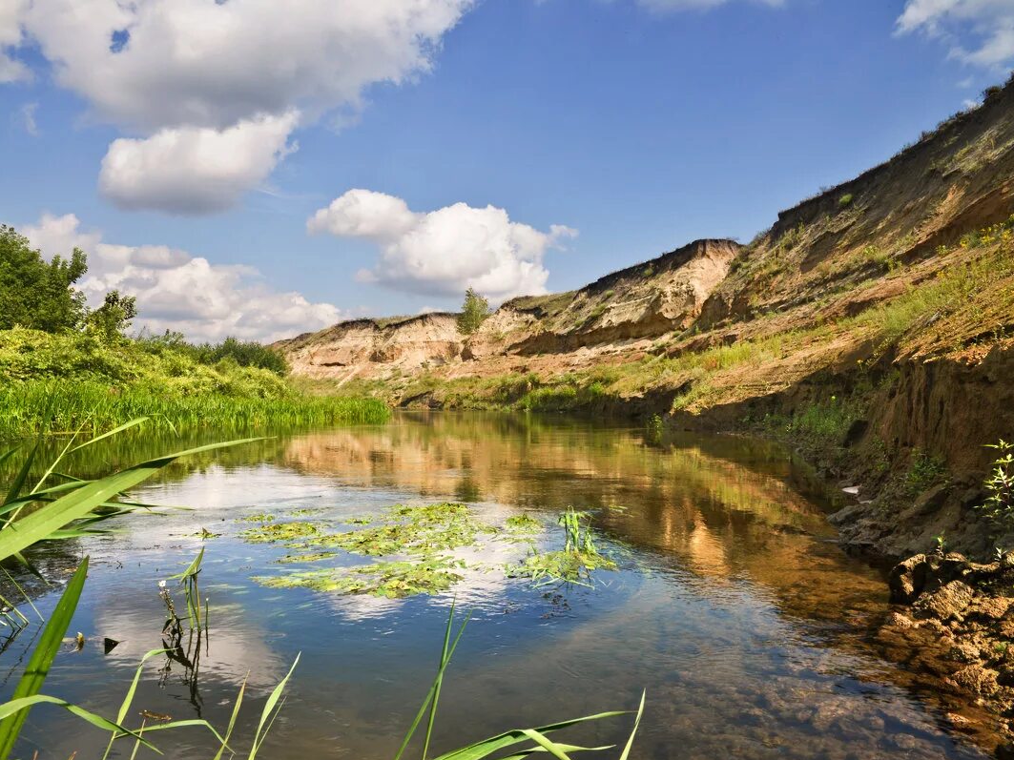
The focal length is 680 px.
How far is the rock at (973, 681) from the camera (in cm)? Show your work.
Opposite edges: (955, 672), (1000, 688)
True size ≈ 27.1 cm
Apparent size = √((1000 − 955)² + (688 − 672)²) = 48 px
Distance = focal length × true size ÷ apparent size = 680 × 27.1 ÷ 48 = 383.9 cm
